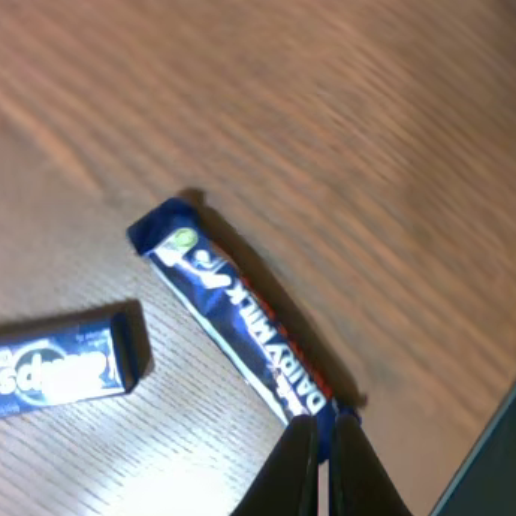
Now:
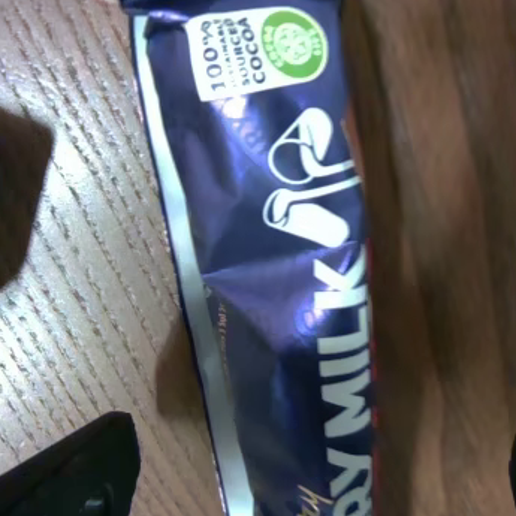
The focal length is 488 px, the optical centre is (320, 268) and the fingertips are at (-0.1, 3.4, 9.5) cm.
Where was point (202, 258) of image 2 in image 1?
[201, 313]
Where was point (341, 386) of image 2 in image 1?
[256, 324]
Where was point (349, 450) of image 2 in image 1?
[273, 344]
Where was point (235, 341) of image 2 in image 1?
[225, 333]
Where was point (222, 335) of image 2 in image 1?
[222, 334]
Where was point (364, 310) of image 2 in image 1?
[250, 297]
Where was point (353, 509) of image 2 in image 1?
[289, 364]
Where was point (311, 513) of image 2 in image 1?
[275, 374]
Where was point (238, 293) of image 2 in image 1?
[216, 316]
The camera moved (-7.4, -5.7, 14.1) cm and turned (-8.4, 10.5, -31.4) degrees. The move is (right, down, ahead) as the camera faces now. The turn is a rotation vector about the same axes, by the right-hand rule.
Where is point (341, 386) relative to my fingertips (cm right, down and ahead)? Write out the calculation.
In image 1: (256, 324)
Lens distortion: small
Corrected for the turn = (256, 324) rotated by (8.4, -10.5, 31.4) degrees = (165, 188)
Shift in y = 188 − 386 = -198 px
Pixels from centre = 188 − 268 = -80 px
Depth = (focal length × move down − pixels from centre × move ahead) ÷ shift = (488 × (-5.7) − (-80) × 14.1) ÷ (-198) = (-2781.6 − (-1128)) ÷ (-198) = -1653.6 ÷ (-198) = 8.4 cm
Right of the camera = (x − centre x) × depth ÷ focal length = (341 − 320) × 8.4 ÷ 488 = 0.4 cm
Down from the camera = (y − centre y) × depth ÷ focal length = (386 − 268) × 8.4 ÷ 488 = 2.0 cm
From the fingertips = (right, down, depth) − fingertips = (0.4, 2.0, 8.4) − (-0.1, 3.4, 9.5) = (0.5, -1.4, -1.1) cm
Between the fingers? maybe
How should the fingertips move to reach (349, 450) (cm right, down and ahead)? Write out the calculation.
In image 1: (273, 344)
Lens distortion: small
Corrected for the turn = (273, 344) rotated by (8.4, -10.5, 31.4) degrees = (170, 216)
Shift in y = 216 − 450 = -234 px
Pixels from centre = 216 − 268 = -52 px
Depth = (focal length × move down − pixels from centre × move ahead) ÷ shift = (488 × (-5.7) − (-52) × 14.1) ÷ (-234) = (-2781.6 − (-733.2)) ÷ (-234) = -2048.4 ÷ (-234) = 8.8 cm
Right of the camera = (x − centre x) × depth ÷ focal length = (349 − 320) × 8.8 ÷ 488 = 0.5 cm
Down from the camera = (y − centre y) × depth ÷ focal length = (450 − 268) × 8.8 ÷ 488 = 3.3 cm
From the fingertips = (right, down, depth) − fingertips = (0.5, 3.3, 8.8) − (-0.1, 3.4, 9.5) = (0.6, -0.1, -0.7) cm
Between the fingers? yes
